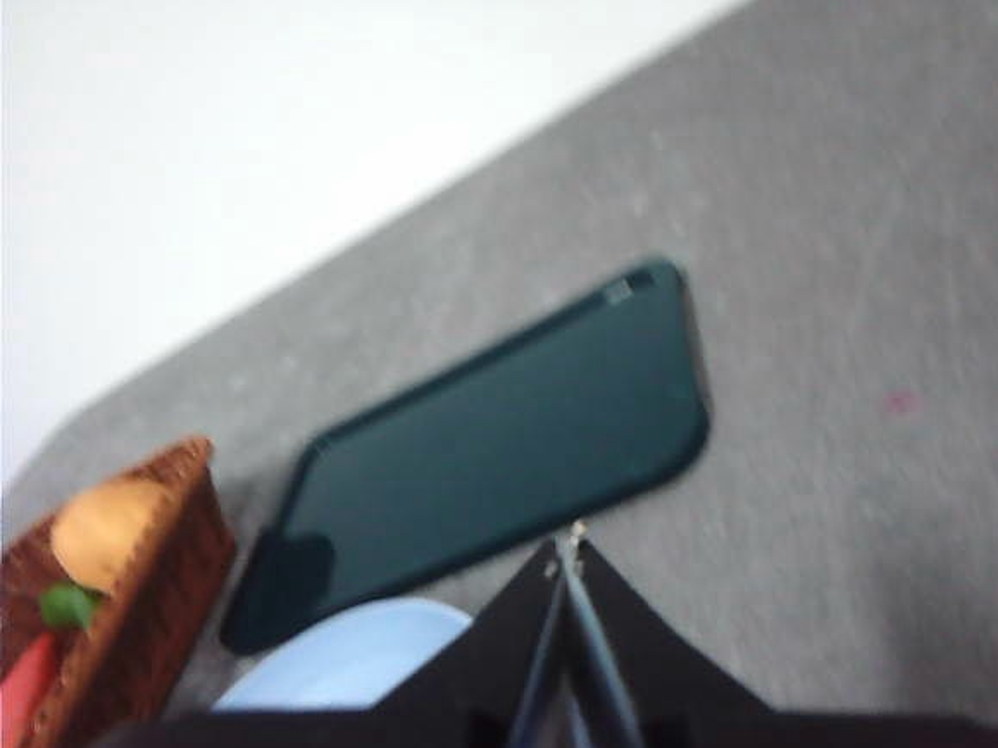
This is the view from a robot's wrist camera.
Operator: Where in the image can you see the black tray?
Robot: x=499, y=440
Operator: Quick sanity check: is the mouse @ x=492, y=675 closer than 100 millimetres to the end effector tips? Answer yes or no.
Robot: I can't tell, because I don't see any mouse.
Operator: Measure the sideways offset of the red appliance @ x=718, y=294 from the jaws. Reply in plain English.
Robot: I can't spot any red appliance.
